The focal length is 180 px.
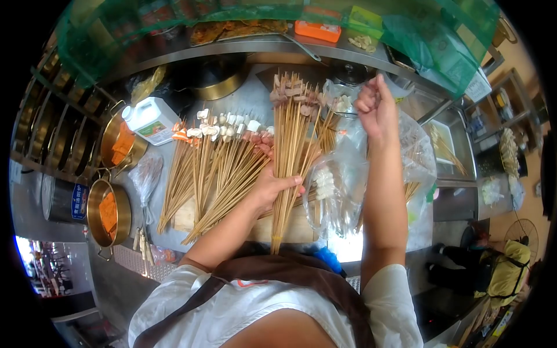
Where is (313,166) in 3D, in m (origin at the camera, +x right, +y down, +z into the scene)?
(0.082, -0.023, 0.469)

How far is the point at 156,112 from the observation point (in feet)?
1.40

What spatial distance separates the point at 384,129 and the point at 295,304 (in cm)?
30.5

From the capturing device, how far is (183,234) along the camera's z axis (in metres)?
0.55

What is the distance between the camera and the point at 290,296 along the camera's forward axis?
7.65 inches

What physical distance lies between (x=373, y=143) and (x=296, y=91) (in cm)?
16.5

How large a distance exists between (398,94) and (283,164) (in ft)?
2.26

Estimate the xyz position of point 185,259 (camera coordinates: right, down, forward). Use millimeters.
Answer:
(-194, 171, 294)

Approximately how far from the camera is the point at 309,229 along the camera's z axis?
520 mm

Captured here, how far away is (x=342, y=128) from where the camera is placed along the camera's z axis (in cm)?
60.0

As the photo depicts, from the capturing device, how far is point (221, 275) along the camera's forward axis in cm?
21.5

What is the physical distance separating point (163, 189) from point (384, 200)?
0.70 metres

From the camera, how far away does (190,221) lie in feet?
1.67

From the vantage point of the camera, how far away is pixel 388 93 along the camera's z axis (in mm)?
251

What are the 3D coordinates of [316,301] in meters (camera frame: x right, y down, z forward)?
(0.043, 0.161, 0.184)

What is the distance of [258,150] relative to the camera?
489 mm

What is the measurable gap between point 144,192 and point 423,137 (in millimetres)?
1083

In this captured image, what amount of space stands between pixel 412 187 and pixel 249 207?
556mm
